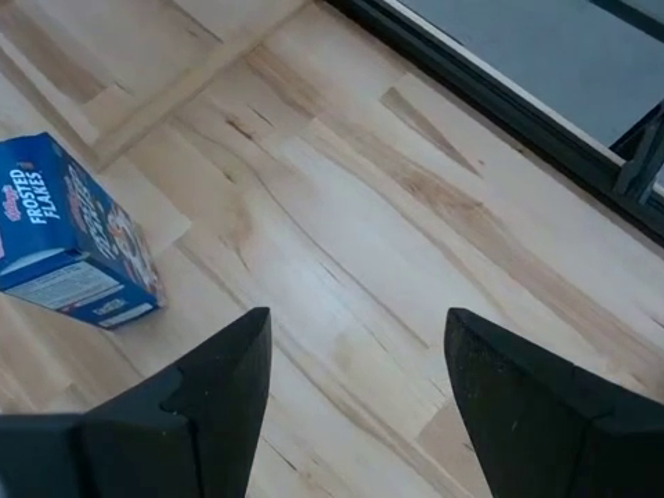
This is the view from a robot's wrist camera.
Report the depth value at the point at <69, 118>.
Roughly 0.360 metres.
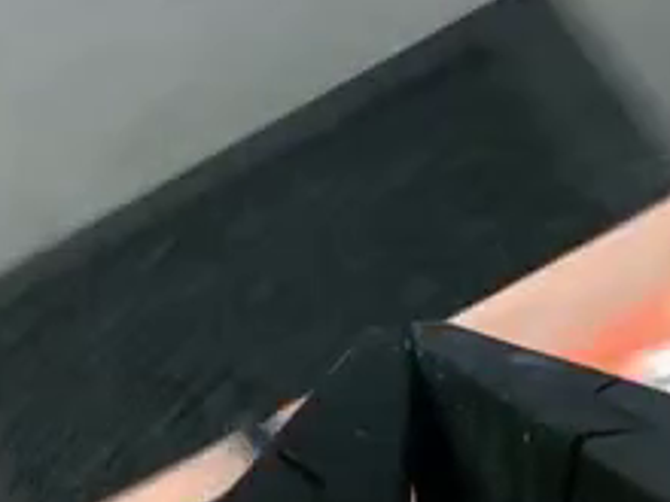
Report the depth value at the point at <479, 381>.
Roughly 0.085 metres.
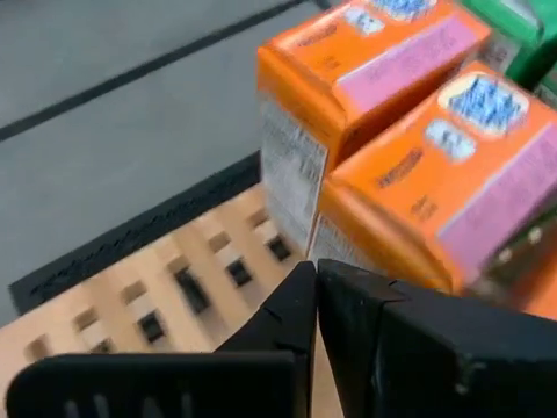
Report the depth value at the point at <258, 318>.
Roughly 0.069 metres.
